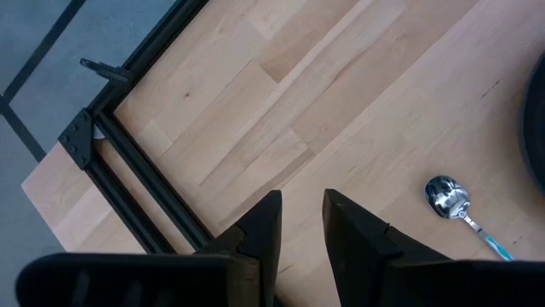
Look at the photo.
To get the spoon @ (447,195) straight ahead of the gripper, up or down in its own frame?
down
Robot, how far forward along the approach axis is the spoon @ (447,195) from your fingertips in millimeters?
153
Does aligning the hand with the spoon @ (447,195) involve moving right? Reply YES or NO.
YES
